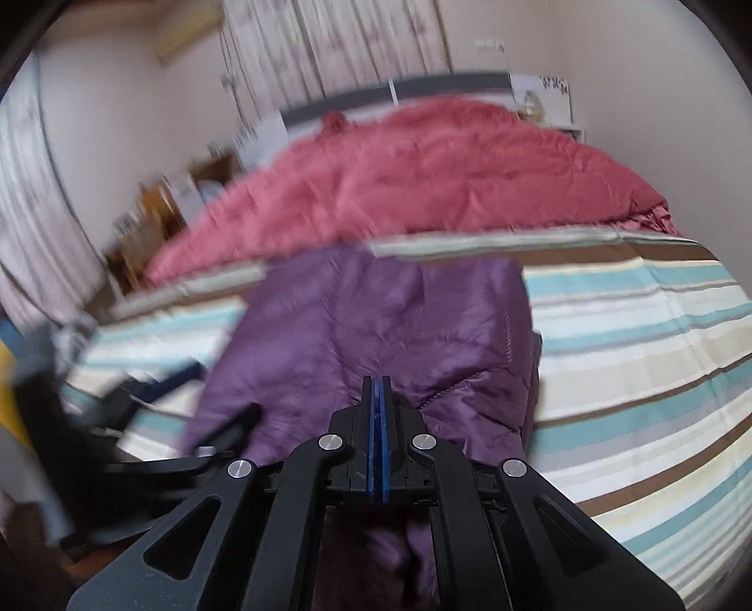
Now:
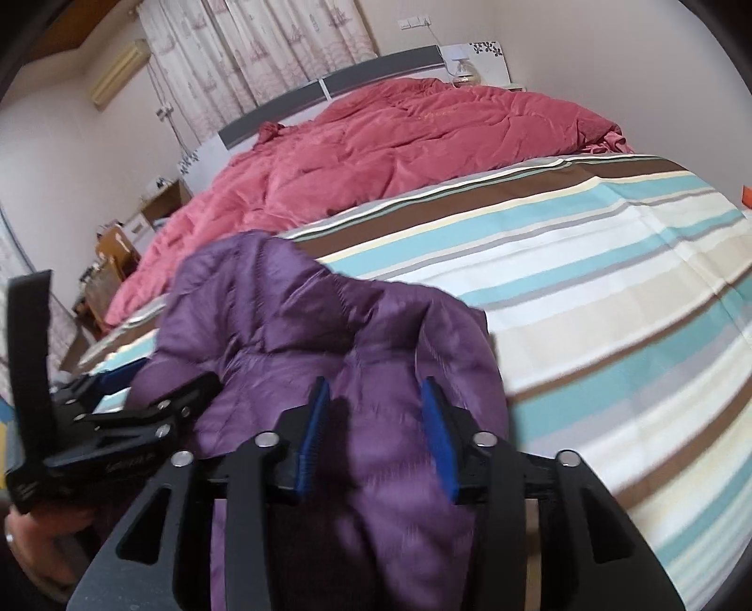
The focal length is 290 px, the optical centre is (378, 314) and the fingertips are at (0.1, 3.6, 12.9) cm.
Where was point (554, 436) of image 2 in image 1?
[570, 452]
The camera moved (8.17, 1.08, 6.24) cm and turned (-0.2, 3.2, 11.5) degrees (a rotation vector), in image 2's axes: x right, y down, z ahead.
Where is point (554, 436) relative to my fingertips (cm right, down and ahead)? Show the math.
Match in image 1: (570, 452)
Lens distortion: too large to triangulate
Depth by eye ≈ 12.5 cm
Right of the camera ≈ 9.5 cm
Down from the camera ≈ 6.6 cm
From the fingertips = (right, down, depth) - fingertips = (9.5, 6.6, 12.5) - (0.1, 3.6, 12.9) = (9.4, 3.0, -0.4) cm
Between the fingers? no
